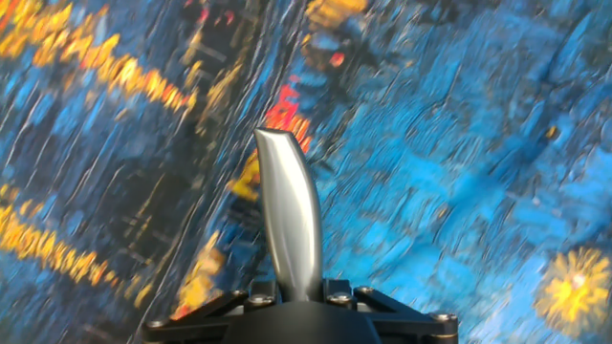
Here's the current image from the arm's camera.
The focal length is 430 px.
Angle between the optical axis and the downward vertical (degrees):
7
